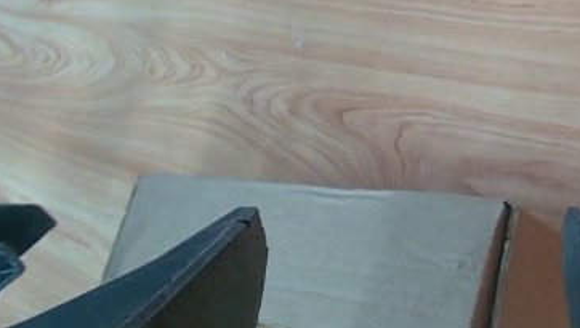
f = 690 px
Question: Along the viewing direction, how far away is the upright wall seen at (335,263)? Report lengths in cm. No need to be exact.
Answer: 22

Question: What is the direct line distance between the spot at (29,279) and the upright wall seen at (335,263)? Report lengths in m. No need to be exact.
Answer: 0.39

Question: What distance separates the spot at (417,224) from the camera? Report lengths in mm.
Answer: 203

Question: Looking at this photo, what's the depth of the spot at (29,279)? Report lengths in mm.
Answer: 544

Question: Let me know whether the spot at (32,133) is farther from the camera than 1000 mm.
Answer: No.

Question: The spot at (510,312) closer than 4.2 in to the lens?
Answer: No.

